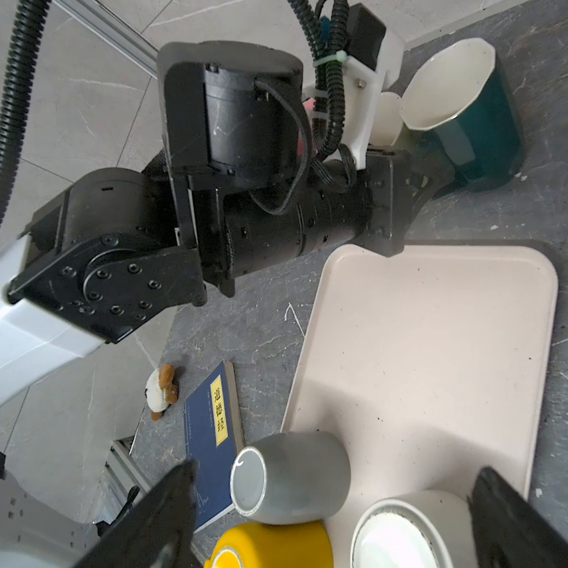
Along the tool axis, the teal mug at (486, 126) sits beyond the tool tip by 256 mm.
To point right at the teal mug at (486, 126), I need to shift 122 mm right and 62 mm up.
